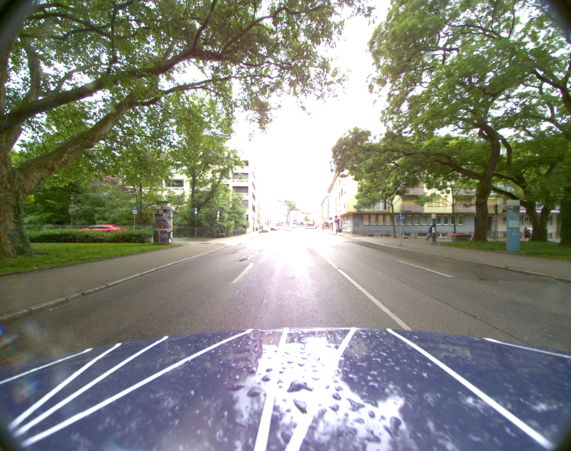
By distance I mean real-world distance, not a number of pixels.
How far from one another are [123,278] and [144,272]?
0.85 meters

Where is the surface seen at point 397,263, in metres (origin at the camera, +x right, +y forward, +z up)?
(5.06, 9.14, -1.61)

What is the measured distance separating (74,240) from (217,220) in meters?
12.9

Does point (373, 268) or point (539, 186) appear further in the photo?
point (539, 186)

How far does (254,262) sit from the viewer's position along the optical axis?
9.12 metres

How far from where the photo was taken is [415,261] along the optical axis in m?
9.53

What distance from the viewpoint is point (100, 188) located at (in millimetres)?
25430

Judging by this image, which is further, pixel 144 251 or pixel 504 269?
pixel 144 251

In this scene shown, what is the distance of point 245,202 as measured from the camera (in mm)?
46125

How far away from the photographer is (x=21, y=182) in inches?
289

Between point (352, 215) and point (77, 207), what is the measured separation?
39532 millimetres

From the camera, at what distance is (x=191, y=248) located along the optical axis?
14260mm

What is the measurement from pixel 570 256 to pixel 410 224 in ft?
91.3

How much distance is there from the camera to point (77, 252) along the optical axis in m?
9.67

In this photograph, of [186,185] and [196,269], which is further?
[186,185]

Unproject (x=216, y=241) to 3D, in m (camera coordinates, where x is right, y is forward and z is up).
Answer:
(-7.26, 20.73, -1.42)

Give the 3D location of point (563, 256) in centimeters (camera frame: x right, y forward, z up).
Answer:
(1226, 888, -126)

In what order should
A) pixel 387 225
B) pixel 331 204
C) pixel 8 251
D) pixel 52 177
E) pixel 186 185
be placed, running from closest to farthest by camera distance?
pixel 8 251 < pixel 52 177 < pixel 387 225 < pixel 186 185 < pixel 331 204

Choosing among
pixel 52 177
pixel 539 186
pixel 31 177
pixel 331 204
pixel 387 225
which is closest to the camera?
pixel 31 177

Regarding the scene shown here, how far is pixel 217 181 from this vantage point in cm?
2486

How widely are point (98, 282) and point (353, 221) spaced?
3347cm

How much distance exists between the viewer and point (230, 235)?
26437mm

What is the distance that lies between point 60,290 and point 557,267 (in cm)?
1659
